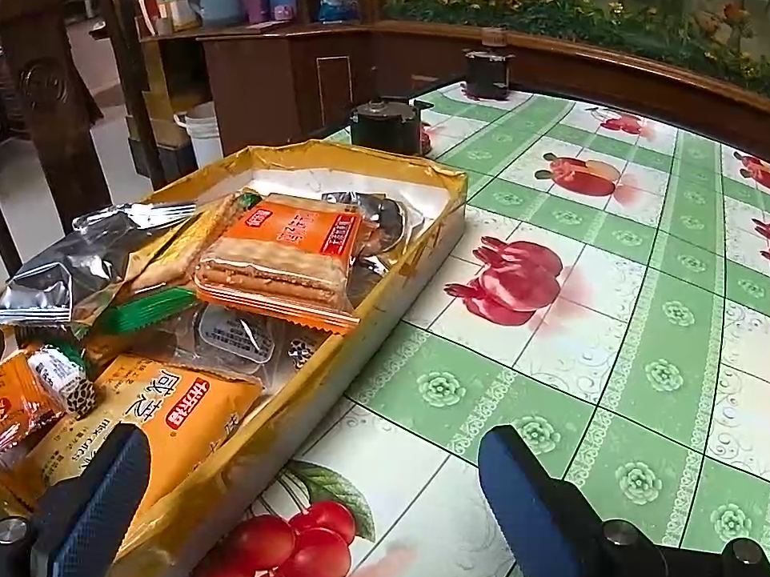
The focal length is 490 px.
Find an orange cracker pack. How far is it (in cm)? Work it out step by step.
Location: (282, 261)
Edge pixels: (213, 243), (350, 270)
Span in pixels = √((350 − 213)² + (270 − 243)²) = 140 px
Actual span ≈ 5.8 cm
Depth = focal length × actual span ÷ span in pixels = 490 × 5.8 ÷ 140 = 20.3 cm
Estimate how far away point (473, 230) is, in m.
0.325
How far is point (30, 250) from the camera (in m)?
1.991
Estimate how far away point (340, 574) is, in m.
0.155
